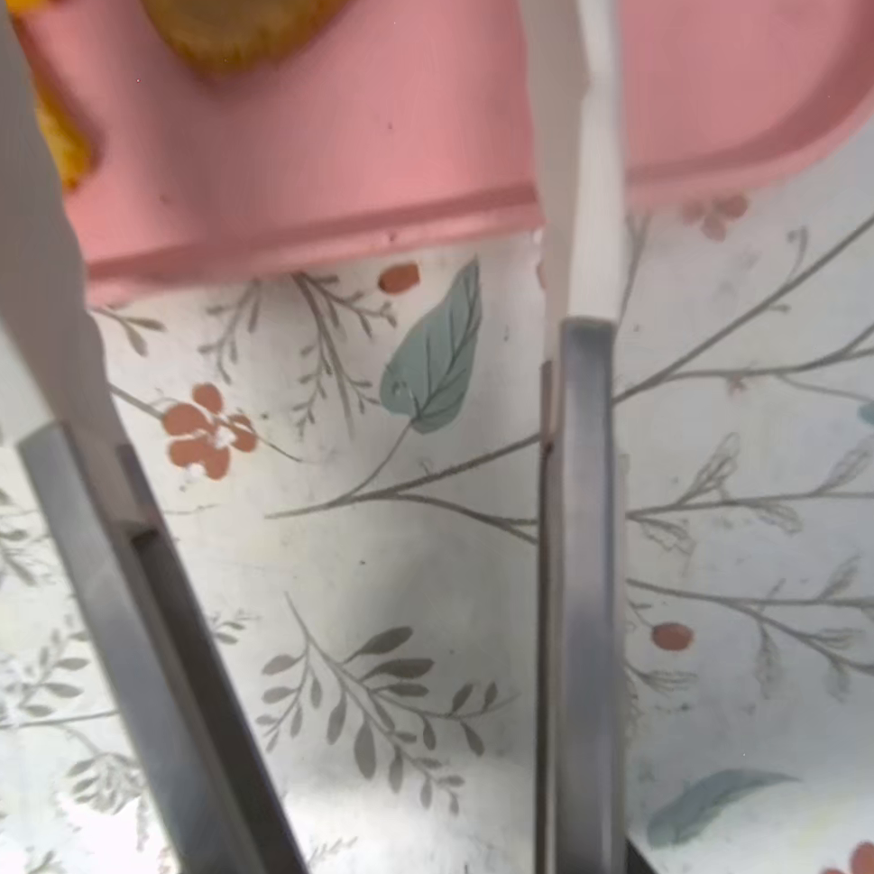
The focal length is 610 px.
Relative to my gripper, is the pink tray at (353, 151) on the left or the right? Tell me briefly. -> Left for the pink tray.
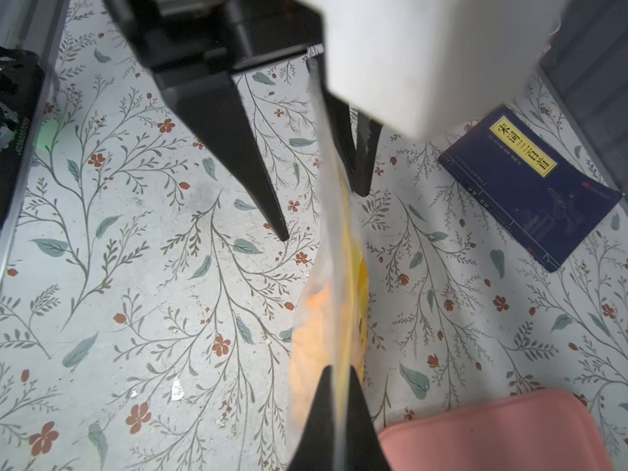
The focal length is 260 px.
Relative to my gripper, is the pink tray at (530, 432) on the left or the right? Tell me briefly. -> Right for the pink tray.
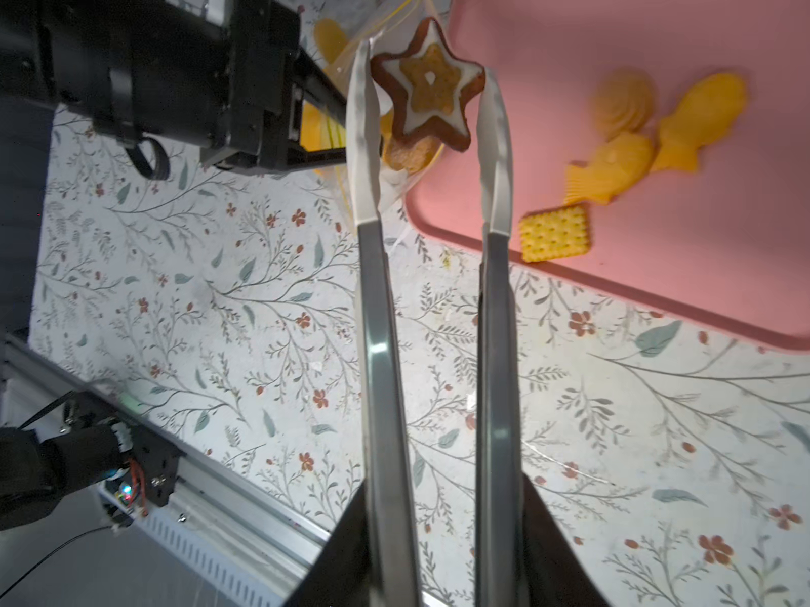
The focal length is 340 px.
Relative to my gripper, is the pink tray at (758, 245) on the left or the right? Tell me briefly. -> Right for the pink tray.
